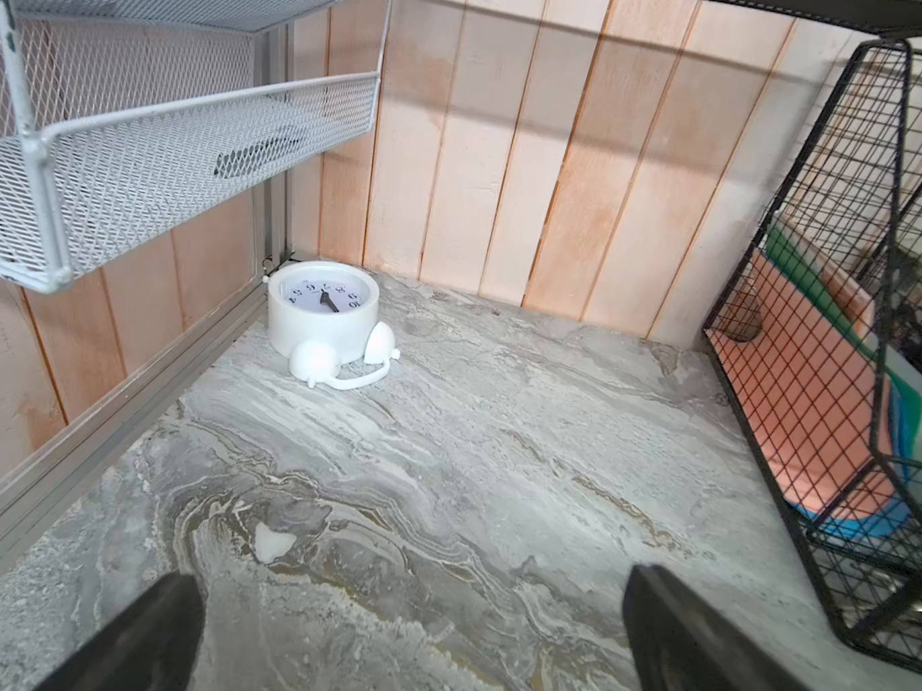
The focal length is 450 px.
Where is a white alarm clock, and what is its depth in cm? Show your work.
Location: (328, 328)
Opposite edges: (271, 342), (378, 308)
Span in pixels = √((378 - 271)² + (342 - 308)²) = 112 px
Real span ≈ 8.5 cm
Distance from the camera = focal length · real span / span in pixels = 450 · 8.5 / 112 = 34.2 cm
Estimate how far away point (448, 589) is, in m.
0.219
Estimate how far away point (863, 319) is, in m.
0.269
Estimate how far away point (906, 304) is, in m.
0.361
